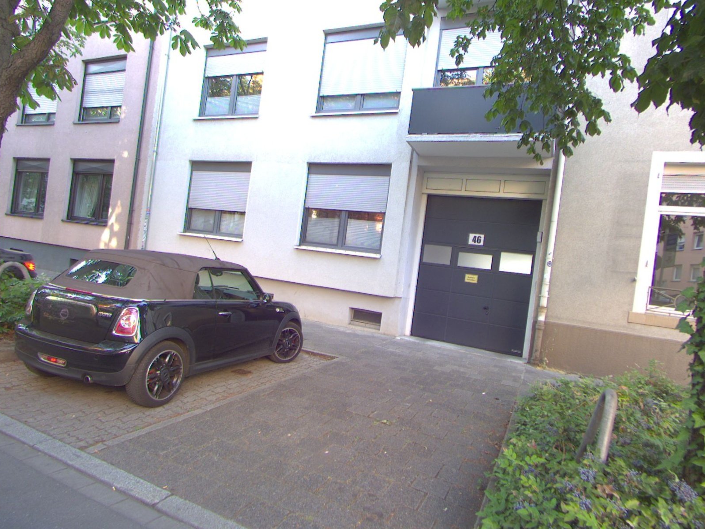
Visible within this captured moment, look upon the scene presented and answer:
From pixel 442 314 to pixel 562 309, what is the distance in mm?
2416

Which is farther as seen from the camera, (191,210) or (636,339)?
(191,210)

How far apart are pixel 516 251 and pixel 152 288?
6.99m

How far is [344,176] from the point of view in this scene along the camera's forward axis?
9.84 m

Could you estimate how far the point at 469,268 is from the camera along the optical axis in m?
9.13

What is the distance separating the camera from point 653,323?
7.16 m

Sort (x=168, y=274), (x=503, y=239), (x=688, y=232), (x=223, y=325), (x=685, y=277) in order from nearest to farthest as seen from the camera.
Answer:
(x=168, y=274), (x=223, y=325), (x=685, y=277), (x=503, y=239), (x=688, y=232)

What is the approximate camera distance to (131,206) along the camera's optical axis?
12428 mm

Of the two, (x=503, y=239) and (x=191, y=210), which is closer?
(x=503, y=239)

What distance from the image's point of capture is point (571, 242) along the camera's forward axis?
7.78m

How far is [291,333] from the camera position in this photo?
22.3 feet

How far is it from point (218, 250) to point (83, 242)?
535 centimetres

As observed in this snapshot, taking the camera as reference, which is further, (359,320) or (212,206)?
(212,206)

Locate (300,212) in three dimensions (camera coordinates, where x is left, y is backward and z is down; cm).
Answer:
(120, -1015, -116)

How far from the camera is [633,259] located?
7.36 m

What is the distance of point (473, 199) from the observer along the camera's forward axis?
9.17 metres

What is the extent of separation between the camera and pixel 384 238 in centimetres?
920

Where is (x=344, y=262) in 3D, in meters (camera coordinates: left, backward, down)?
(0.17, -9.59, -0.04)

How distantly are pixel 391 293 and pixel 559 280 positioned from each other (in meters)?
3.21

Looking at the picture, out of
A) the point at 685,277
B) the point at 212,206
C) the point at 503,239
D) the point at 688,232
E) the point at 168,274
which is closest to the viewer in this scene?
the point at 168,274

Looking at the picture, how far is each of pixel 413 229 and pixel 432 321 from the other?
1964mm

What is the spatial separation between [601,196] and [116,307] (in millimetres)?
7620

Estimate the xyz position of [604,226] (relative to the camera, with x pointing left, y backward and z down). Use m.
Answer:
(-4.40, -7.57, -0.63)
